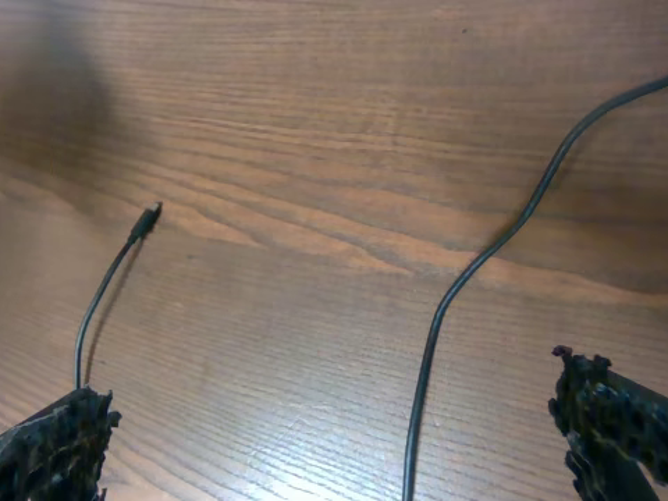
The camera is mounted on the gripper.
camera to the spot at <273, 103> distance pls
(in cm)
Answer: Looks like 33.2 centimetres.
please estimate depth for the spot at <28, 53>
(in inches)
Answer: Approximately 16.9 inches.
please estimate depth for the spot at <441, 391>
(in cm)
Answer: It's roughly 26.0 centimetres from the lens.
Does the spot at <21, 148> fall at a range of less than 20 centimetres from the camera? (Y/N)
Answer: N.
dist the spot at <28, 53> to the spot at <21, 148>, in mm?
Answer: Around 104 millimetres.
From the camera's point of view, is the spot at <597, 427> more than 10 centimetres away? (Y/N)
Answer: N.
